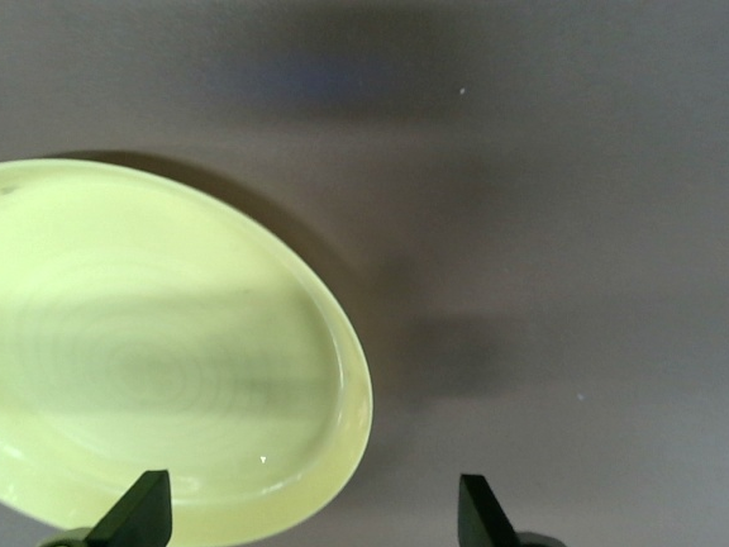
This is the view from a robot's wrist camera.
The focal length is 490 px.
Relative to the jaws, the side-to-side position of the yellow plate at (133, 329) is 7.2 cm to the left.
To be level with the yellow plate at (133, 329), the gripper must still advance 2.9 cm.
